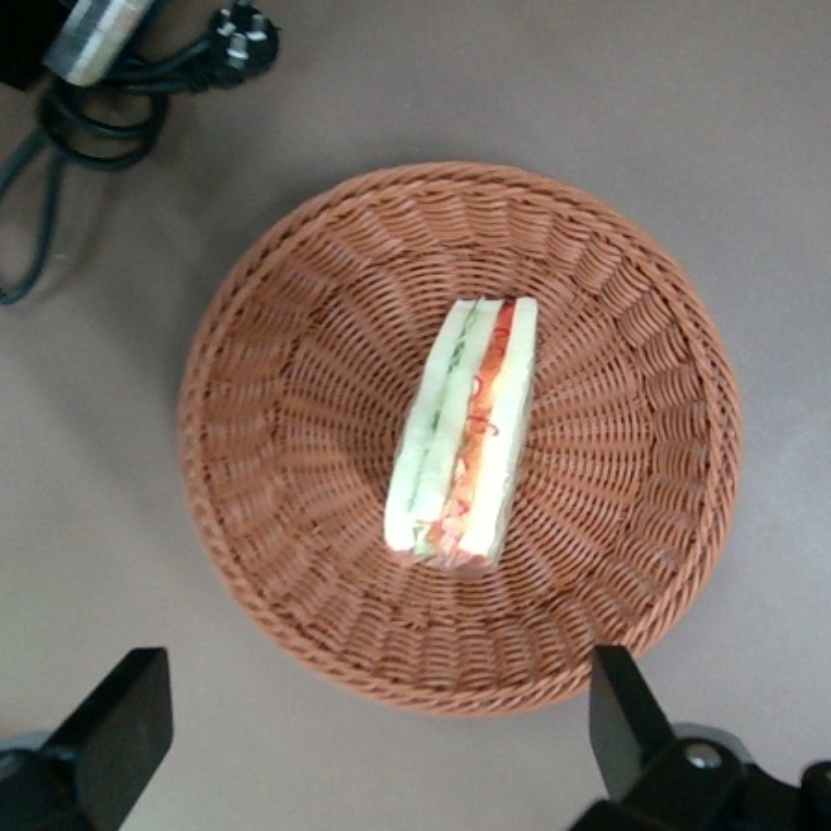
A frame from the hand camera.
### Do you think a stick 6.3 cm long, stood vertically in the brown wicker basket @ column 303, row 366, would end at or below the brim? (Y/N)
N

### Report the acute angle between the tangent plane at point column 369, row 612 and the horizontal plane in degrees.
59°

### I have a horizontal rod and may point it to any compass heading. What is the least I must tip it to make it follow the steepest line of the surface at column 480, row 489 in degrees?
46°

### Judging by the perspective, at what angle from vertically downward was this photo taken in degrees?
12°

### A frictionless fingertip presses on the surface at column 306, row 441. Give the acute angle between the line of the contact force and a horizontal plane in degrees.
86°

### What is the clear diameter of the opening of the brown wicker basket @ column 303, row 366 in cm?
27.4 cm

